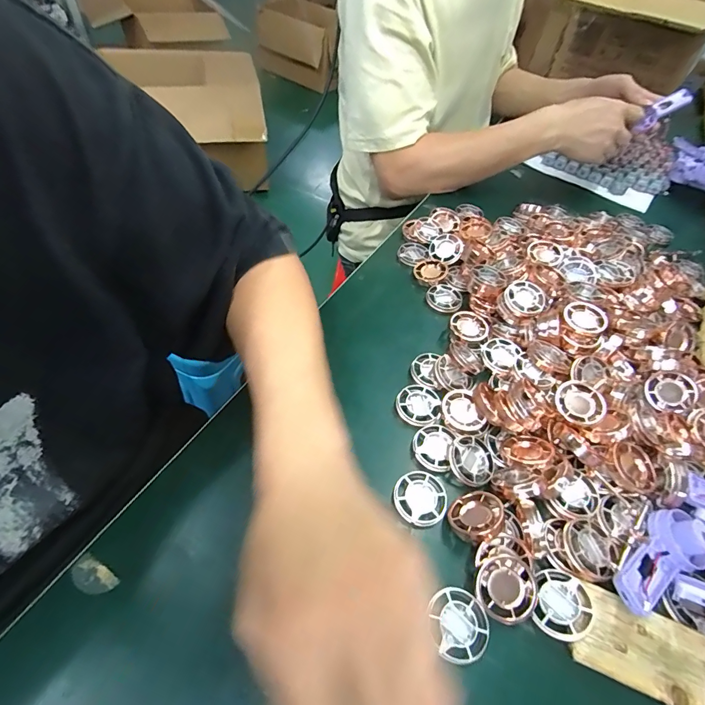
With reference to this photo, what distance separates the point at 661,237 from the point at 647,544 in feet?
1.59

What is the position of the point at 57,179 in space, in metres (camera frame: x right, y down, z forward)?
(-0.141, -0.083, 0.189)

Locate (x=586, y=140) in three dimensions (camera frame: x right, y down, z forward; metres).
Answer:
(0.332, -0.301, 0.560)

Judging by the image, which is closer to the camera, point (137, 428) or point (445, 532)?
point (445, 532)

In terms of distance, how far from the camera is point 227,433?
330 millimetres

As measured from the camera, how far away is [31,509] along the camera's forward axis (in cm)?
25.7

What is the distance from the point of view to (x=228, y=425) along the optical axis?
13.05 inches

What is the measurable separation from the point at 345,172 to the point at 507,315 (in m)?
0.51

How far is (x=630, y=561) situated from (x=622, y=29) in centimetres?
102.0

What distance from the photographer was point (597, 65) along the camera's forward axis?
878 mm

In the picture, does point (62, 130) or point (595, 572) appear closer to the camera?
point (62, 130)

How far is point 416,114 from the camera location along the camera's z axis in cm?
55.6

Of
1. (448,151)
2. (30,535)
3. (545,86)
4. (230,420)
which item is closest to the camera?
(30,535)

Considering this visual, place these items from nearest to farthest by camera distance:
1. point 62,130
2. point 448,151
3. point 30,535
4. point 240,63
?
1. point 62,130
2. point 30,535
3. point 448,151
4. point 240,63

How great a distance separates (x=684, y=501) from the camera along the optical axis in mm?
292

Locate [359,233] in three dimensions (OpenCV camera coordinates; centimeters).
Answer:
(1.4, -23.8, 78.7)

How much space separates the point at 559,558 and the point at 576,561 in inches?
0.40

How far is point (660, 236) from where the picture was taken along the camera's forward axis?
56.6 centimetres

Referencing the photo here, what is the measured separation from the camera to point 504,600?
0.25 meters

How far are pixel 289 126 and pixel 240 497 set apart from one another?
8.772 feet

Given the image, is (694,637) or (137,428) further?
(137,428)

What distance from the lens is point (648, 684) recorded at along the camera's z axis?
235mm

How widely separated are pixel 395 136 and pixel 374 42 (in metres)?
0.11
